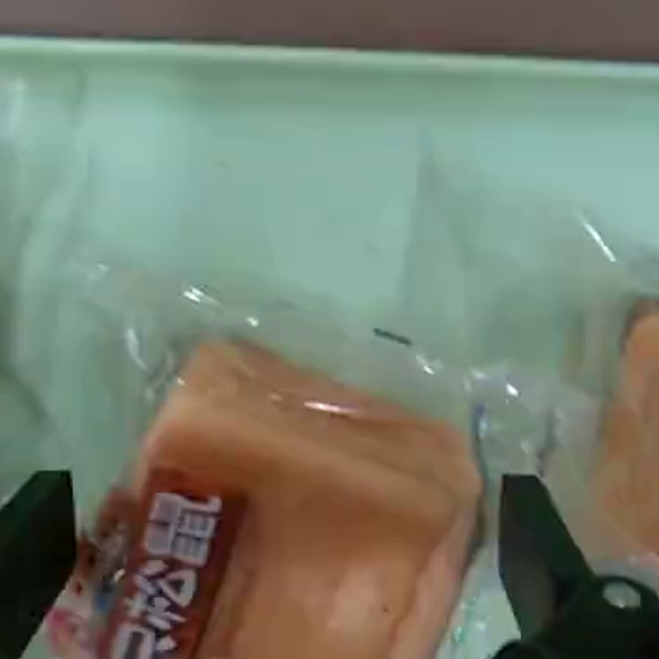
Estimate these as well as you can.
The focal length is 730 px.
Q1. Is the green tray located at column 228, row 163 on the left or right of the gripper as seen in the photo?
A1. The answer is left.

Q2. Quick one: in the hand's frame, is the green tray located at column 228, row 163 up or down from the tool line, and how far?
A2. You'd move 6.8 centimeters up.

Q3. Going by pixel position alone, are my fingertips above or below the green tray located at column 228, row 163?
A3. In the image, the fingertips are below the green tray located at column 228, row 163.

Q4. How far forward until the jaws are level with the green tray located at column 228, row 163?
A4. The green tray located at column 228, row 163: 2.7 centimeters.

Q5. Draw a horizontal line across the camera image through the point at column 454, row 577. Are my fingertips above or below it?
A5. The fingertips appear above the point at column 454, row 577 in the camera image.

